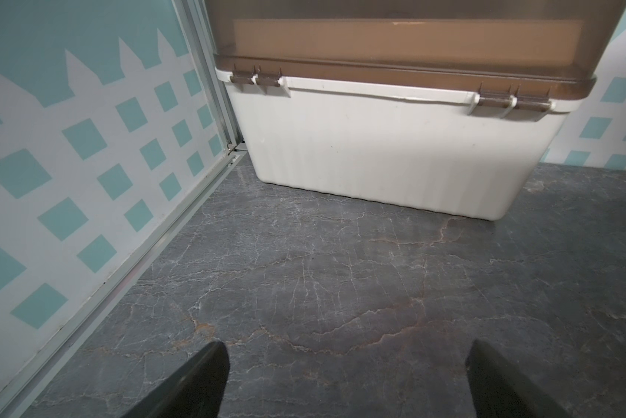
the storage box seen at (390,154) distance (gripper tips): 19.0 centimetres
